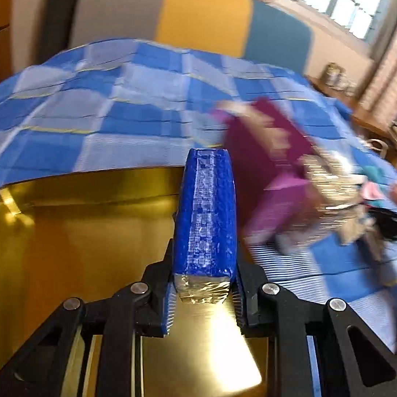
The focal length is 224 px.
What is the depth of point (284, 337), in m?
0.049
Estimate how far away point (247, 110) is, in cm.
22.2
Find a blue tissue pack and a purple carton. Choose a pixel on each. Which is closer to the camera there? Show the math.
Blue tissue pack: pixel (206, 208), depth: about 9.1 cm
Purple carton: pixel (263, 165), depth: about 19.8 cm
Comparison: 9.1 < 19.8
Answer: blue tissue pack
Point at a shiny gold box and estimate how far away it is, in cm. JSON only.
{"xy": [77, 242], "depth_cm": 23.0}
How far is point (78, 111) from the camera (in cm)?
39.6
